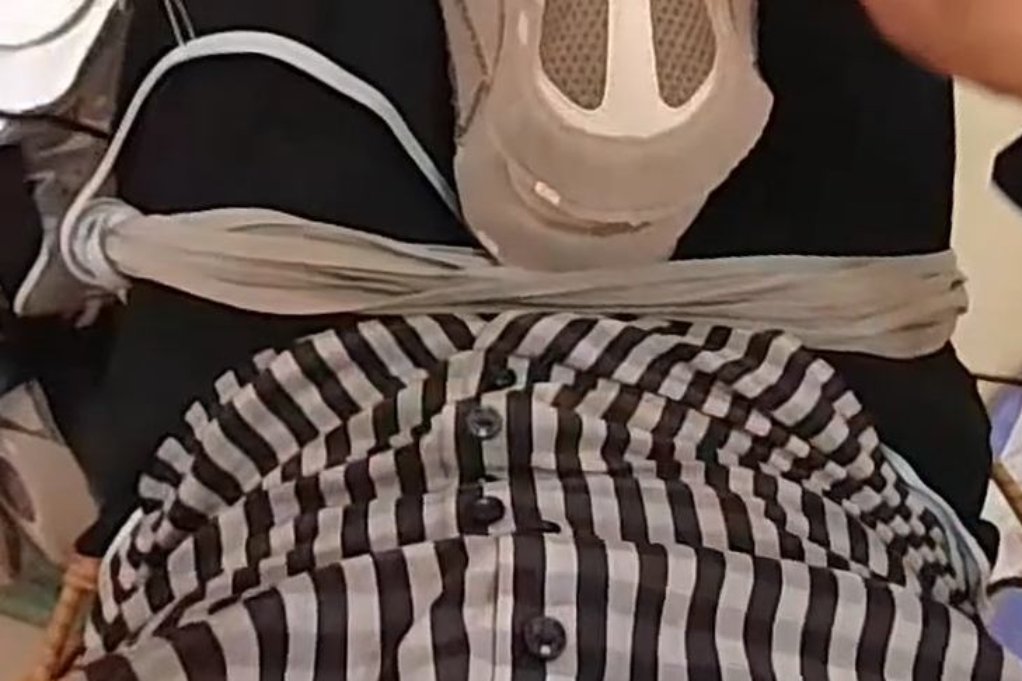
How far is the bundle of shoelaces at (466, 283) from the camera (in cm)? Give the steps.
Endpoints: (72, 249), (961, 311)
True span ≈ 36.0 cm
Apparent span = √((961 − 72)² + (311 − 249)²) = 891 px
Focal length ≈ 1000 px
Distance from the camera = focal length × true span ÷ apparent span = 1000 × 36.0 ÷ 891 = 40.4 cm
